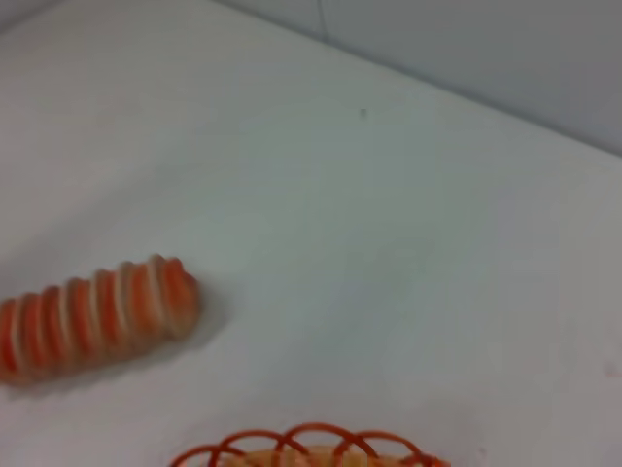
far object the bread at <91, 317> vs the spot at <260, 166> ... The spot at <260, 166>.
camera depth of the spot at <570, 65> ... 0.398 m.
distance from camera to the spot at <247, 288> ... 0.413 m.
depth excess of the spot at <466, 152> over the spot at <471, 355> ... 0.108 m.
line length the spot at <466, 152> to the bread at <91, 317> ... 0.288 m.
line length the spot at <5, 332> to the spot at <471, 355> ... 0.276 m.
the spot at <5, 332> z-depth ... 0.355 m.
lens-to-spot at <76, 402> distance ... 0.390 m.
